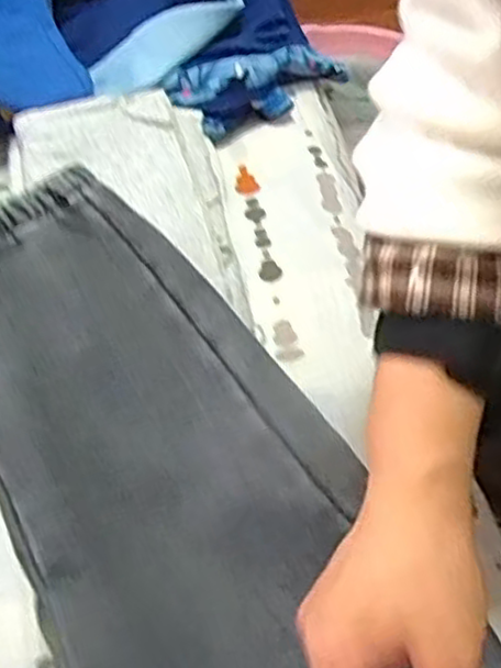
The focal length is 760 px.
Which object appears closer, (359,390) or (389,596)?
(389,596)

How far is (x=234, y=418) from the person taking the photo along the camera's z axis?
16.96 inches

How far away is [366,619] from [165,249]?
24.3 centimetres

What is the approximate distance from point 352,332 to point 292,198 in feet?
0.410

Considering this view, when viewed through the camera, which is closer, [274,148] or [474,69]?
[474,69]

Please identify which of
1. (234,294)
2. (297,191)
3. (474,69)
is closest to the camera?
(474,69)

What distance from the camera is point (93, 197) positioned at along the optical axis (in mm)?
454

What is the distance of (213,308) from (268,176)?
19.7 centimetres

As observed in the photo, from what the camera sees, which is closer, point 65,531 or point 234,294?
point 65,531

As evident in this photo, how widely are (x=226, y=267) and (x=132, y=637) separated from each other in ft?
0.752

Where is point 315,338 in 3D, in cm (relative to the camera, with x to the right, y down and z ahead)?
(4.4, 0.2, 52.5)

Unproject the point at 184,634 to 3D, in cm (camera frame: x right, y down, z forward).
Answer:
(-3.4, 15.0, 40.3)

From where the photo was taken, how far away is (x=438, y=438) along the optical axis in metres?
0.294

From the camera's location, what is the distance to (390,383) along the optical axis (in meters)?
0.308

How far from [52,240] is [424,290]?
248 mm

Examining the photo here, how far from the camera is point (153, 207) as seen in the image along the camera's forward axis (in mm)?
517

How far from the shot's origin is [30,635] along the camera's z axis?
42.0cm

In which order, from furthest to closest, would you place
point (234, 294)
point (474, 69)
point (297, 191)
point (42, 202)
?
1. point (297, 191)
2. point (234, 294)
3. point (42, 202)
4. point (474, 69)

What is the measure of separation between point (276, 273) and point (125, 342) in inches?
5.88

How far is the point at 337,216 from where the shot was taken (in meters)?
0.597

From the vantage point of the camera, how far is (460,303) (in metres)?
0.288

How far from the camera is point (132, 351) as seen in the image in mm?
436

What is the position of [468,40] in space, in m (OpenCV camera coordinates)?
(0.081, -0.109, 0.274)
